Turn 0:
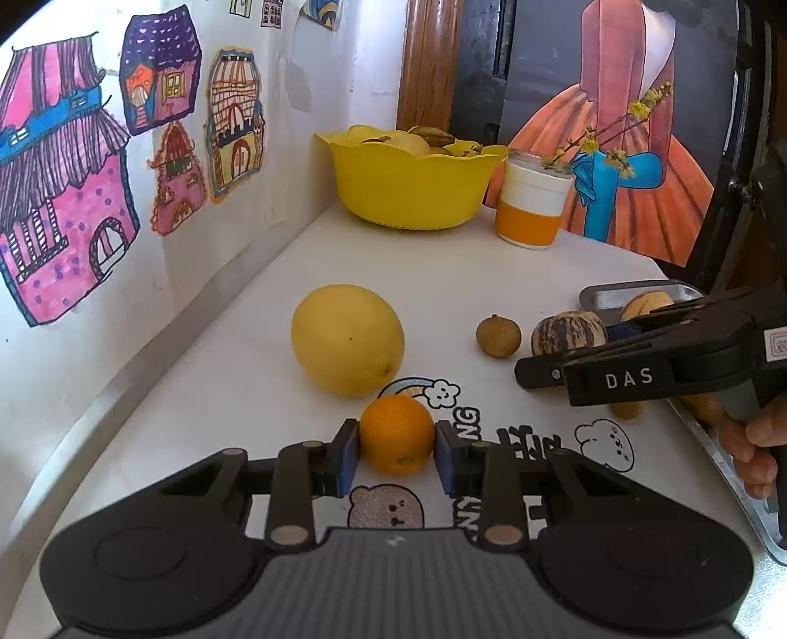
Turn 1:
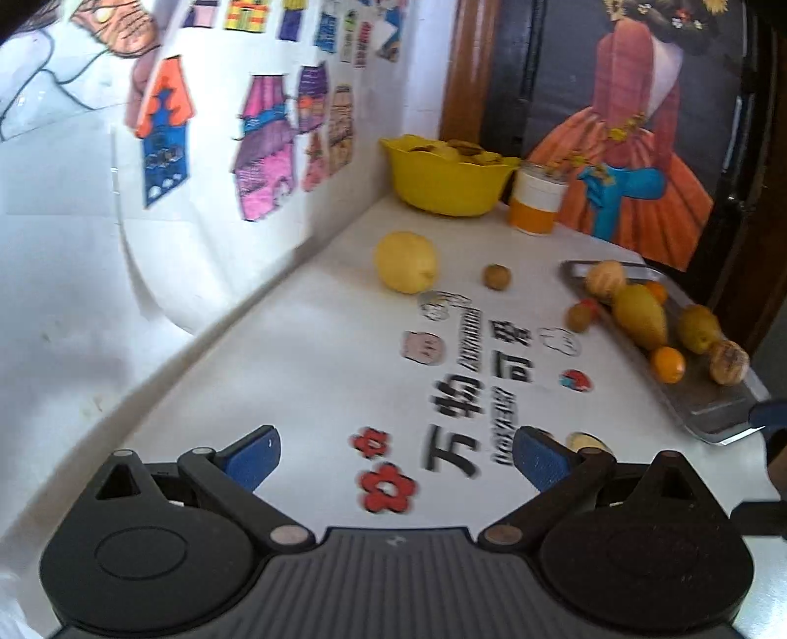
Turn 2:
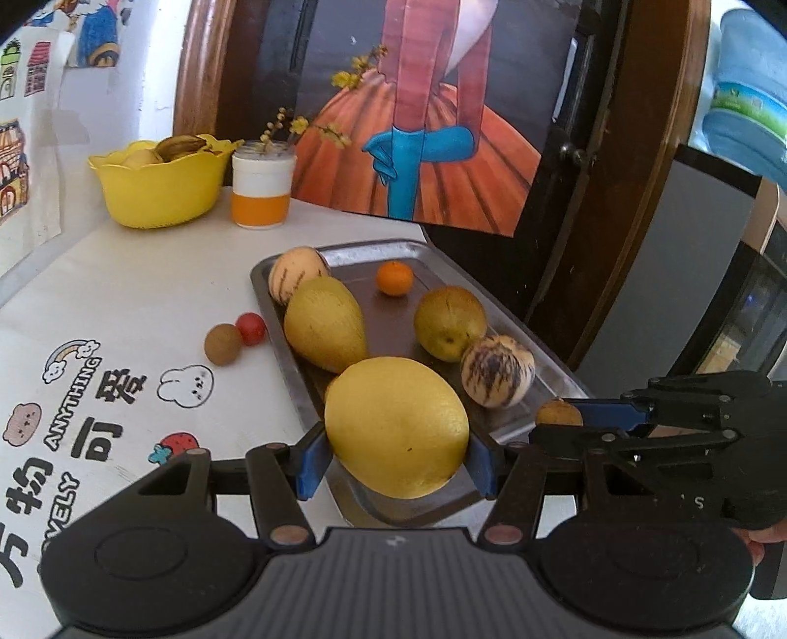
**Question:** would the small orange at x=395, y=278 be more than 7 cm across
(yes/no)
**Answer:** No.

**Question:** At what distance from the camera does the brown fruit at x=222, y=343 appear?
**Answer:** Roughly 22.1 cm.

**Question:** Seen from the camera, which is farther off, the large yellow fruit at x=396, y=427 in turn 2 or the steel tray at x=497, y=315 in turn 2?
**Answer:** The steel tray.

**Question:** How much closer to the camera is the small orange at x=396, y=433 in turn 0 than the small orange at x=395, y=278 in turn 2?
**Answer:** 18.6 cm.

